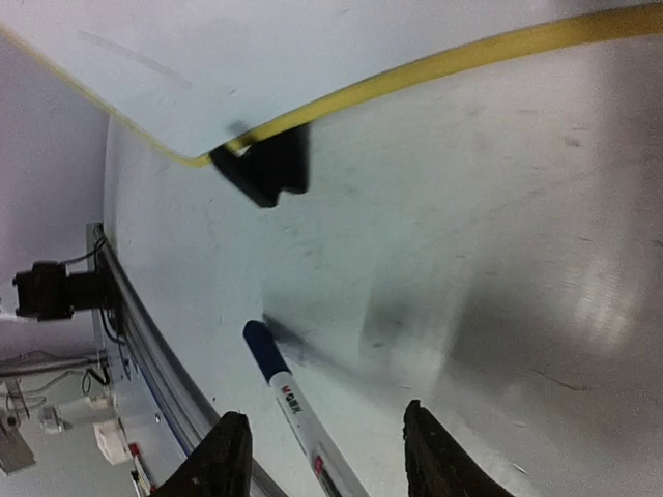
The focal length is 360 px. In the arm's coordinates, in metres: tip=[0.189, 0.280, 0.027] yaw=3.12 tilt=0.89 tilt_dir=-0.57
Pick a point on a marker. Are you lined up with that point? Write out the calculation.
Marker: pixel (339, 481)
Spot straight below the gripper: (402, 393)
Error right in the image ≈ 0.000 m
Error up in the image ≈ -0.022 m
Image right, in the arm's axes = (cos(yaw), sin(yaw)) = (cos(3.12), sin(3.12)) = (-1.000, 0.022)
Image up, in the arm's axes = (-sin(yaw), cos(yaw)) = (-0.022, -1.000)
Move = error right × image right + error up × image up = 0.000 × (-1.000, 0.022) + (-0.022) × (-0.022, -1.000) = (0.000, 0.022) m
New position = tip + move = (0.189, 0.280) + (0.000, 0.022) = (0.189, 0.302) m
Distance to move = √(0.000² + 0.022²) = 0.022 m
Lined up (within 0.02 m)? 0.022 ≥ 0.02, so no
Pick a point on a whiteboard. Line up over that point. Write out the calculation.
Whiteboard: pixel (199, 71)
Spot straight below the gripper: (402, 393)
Error right in the image ≈ -0.037 m
Error up in the image ≈ 0.109 m
Image right, in the arm's axes = (cos(yaw), sin(yaw)) = (cos(3.12), sin(3.12)) = (-1.000, 0.022)
Image up, in the arm's axes = (-sin(yaw), cos(yaw)) = (-0.022, -1.000)
Move = error right × image right + error up × image up = -0.037 × (-1.000, 0.022) + 0.109 × (-0.022, -1.000) = (0.035, -0.110) m
New position = tip + move = (0.189, 0.280) + (0.035, -0.110) = (0.224, 0.170) m
Distance to move = √(0.035² + (-0.110)²) = 0.115 m
Lined up already (within 0.02 m)? 0.115 ≥ 0.02, so no
